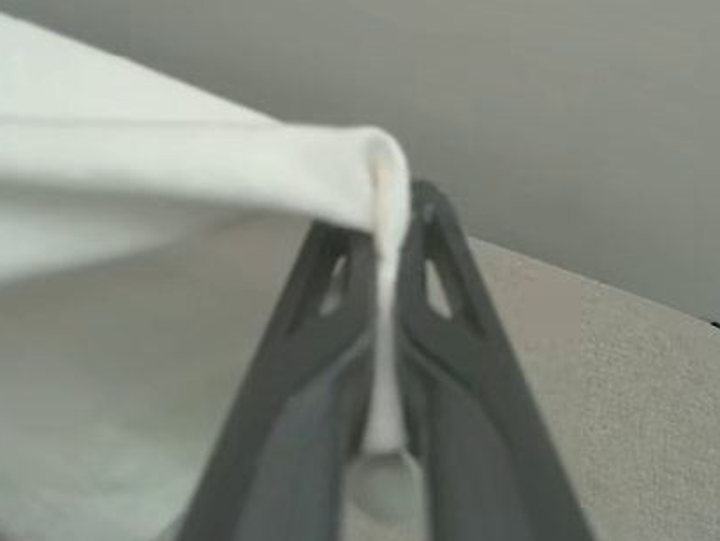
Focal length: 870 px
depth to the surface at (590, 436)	19 inches
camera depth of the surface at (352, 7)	26 inches
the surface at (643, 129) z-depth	27 inches
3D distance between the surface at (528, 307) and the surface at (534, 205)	11 inches
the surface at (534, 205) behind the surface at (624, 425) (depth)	11 inches
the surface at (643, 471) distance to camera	19 inches
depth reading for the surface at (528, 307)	20 inches
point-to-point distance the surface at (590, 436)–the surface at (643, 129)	12 inches
